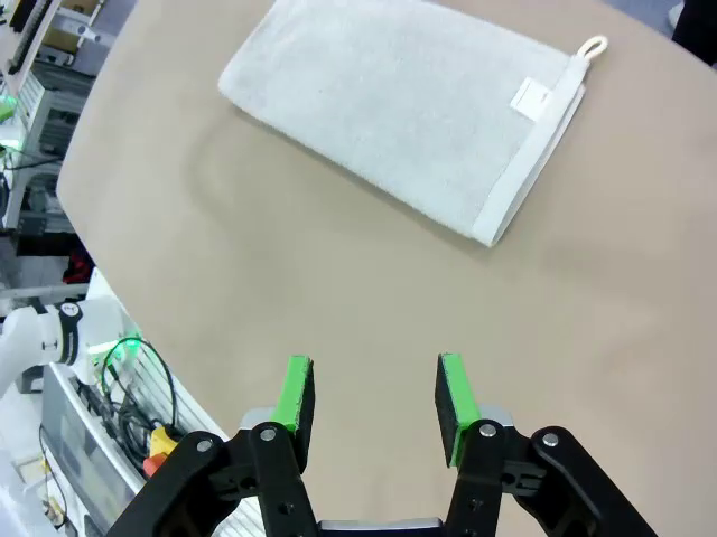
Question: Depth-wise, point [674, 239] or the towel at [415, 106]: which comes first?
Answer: point [674, 239]

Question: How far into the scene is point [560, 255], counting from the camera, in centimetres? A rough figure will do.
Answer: ~29cm

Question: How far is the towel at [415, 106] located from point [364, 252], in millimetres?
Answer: ~140mm

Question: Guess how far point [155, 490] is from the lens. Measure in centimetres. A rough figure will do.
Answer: ~8cm

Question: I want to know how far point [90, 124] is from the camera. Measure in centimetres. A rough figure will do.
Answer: ~59cm

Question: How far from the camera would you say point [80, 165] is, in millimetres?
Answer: ~600mm

